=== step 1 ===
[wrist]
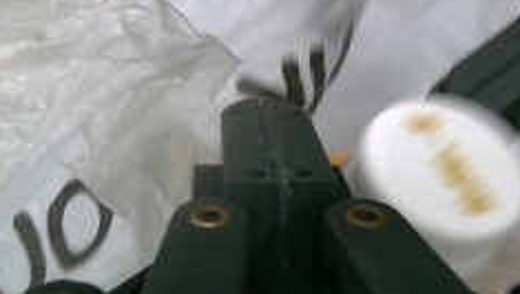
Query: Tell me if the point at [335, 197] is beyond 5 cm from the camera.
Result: yes
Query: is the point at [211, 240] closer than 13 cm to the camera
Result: yes
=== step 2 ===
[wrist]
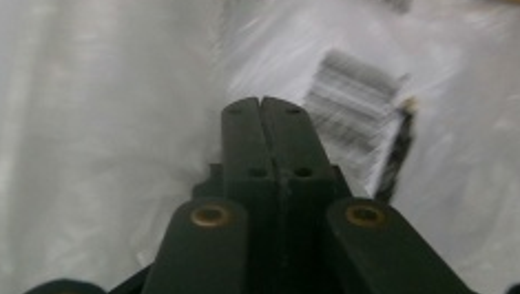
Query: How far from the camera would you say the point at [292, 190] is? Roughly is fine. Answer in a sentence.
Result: From the lens, the point at [292, 190] is about 8 cm away.
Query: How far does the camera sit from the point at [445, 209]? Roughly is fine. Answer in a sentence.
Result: The range from the camera to the point at [445, 209] is 14 cm.
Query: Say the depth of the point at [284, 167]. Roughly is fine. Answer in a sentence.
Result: From the viewpoint of this photo, the point at [284, 167] is 8 cm away.
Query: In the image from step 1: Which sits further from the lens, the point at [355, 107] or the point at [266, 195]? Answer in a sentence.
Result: Between the point at [355, 107] and the point at [266, 195], the one that lies farther from the camera is the point at [355, 107].
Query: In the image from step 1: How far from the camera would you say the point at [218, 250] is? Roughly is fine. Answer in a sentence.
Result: The point at [218, 250] sits 7 cm from the camera.
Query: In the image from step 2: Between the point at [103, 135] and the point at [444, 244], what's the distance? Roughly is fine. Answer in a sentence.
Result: A straight line from the point at [103, 135] to the point at [444, 244] would be 10 cm long.
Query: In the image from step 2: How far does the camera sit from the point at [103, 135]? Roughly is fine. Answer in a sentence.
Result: From the lens, the point at [103, 135] is about 13 cm away.
